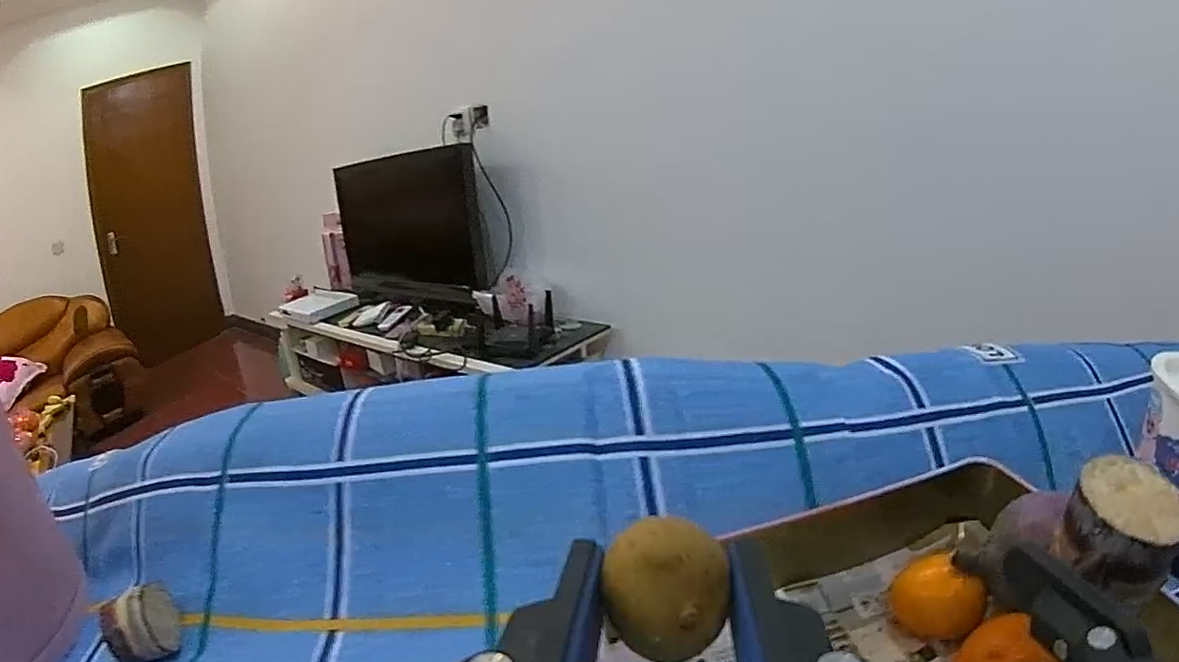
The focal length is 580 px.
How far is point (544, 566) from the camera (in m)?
0.252
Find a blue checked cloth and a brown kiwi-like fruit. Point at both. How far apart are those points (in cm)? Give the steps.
Blue checked cloth: at (382, 519), depth ≈ 25.6 cm
Brown kiwi-like fruit: at (662, 570), depth ≈ 10.3 cm
Difference across the image ≈ 13.8 cm
Depth difference = 25.6 - 10.3 = 15.3 cm
Total distance = √(difference across the image² + depth difference²) = √(13.8² + 15.3²) = 20.6 cm
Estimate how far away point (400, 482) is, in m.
0.265
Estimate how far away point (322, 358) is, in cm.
194.0
